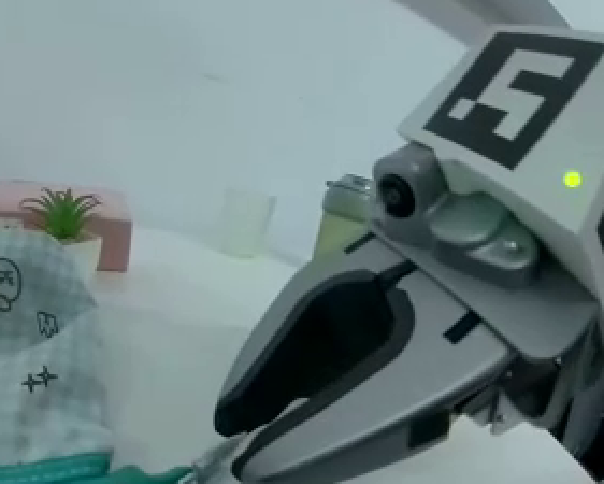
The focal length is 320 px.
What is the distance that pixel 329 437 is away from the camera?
0.285ft

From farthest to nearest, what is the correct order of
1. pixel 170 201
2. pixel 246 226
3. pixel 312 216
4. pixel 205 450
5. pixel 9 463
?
pixel 312 216 > pixel 170 201 > pixel 246 226 > pixel 205 450 > pixel 9 463

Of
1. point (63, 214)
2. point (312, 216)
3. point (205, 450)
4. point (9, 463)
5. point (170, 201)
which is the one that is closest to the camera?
point (9, 463)

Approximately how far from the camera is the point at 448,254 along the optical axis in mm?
112

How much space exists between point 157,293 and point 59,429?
205 millimetres

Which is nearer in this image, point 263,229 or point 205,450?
point 205,450

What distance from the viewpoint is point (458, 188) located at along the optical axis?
119 mm

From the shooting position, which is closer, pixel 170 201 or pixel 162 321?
pixel 162 321

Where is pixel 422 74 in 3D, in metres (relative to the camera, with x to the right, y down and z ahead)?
(0.283, -0.382, 0.762)

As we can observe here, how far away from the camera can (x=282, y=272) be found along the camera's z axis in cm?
48.6

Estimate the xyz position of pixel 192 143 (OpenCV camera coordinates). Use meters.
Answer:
(-0.195, -0.193, 0.599)

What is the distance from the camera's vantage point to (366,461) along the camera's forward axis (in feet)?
0.299

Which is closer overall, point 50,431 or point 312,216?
point 50,431

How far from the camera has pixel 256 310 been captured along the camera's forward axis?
12.59 inches

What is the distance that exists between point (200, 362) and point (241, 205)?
0.310 metres

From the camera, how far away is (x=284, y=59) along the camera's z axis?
633 mm

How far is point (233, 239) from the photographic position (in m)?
0.487

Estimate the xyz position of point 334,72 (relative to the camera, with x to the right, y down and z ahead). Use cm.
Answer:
(7.7, -34.3, 67.9)

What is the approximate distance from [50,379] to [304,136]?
0.654 meters

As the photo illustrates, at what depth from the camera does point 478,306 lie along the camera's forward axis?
9.8 cm

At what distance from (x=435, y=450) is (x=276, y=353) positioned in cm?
15.9

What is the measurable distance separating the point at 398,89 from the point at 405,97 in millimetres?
24

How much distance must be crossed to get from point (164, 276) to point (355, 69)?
0.596 meters
